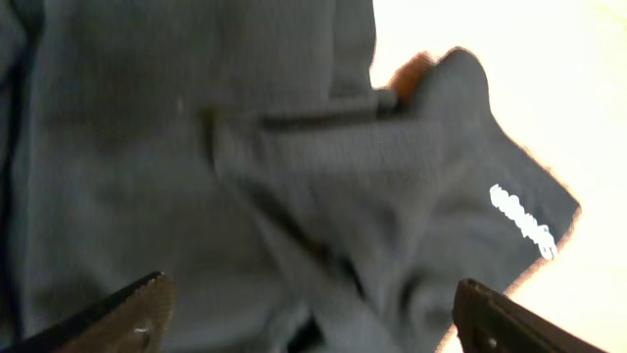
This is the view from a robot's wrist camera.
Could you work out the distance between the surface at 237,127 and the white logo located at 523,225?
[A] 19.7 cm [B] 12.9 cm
A
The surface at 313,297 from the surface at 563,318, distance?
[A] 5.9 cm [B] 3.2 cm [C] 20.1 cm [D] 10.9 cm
C
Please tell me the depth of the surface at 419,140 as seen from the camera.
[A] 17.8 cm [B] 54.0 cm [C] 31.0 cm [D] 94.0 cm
A
